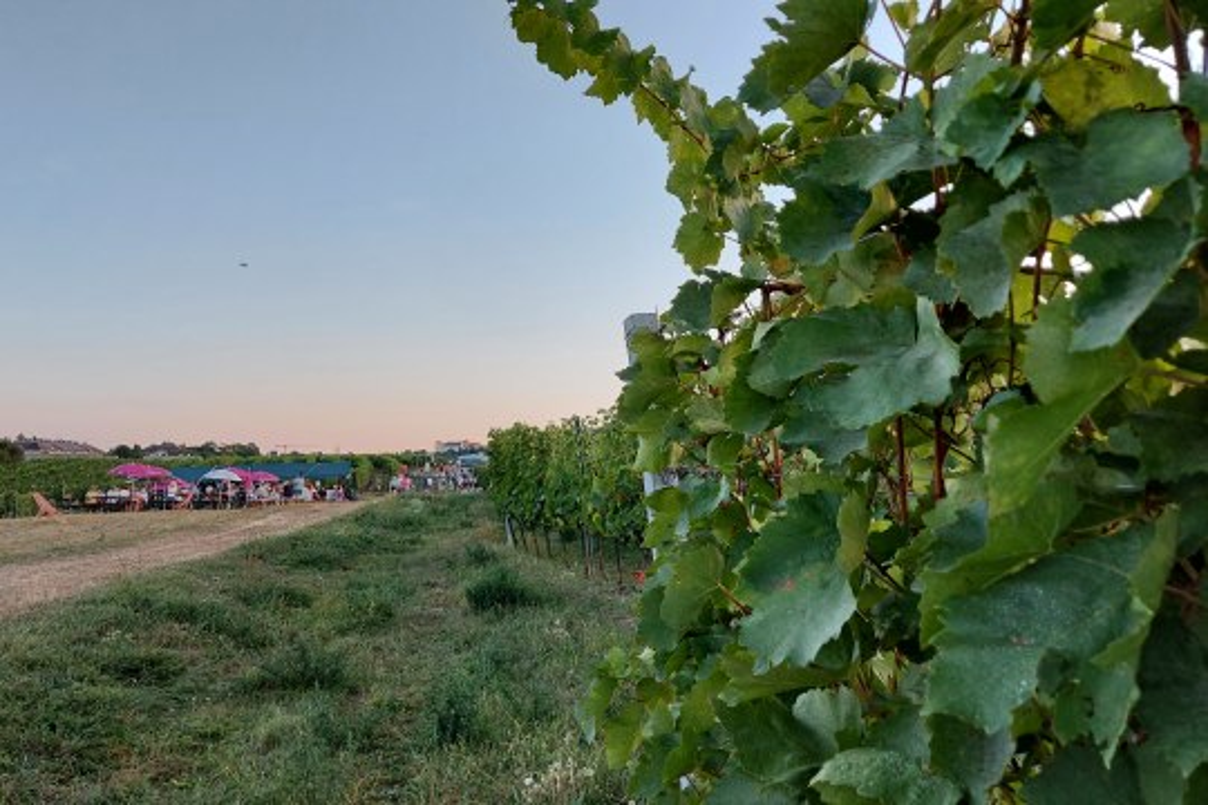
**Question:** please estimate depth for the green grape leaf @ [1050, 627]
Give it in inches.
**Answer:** 24.7

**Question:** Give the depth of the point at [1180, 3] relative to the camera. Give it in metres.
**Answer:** 0.634

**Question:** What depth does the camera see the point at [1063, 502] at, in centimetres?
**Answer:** 62.9

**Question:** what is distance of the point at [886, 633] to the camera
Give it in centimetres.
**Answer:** 66.8

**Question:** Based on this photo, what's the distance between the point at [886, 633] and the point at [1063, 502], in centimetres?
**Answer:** 11.9

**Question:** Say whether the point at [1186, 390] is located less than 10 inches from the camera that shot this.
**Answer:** no

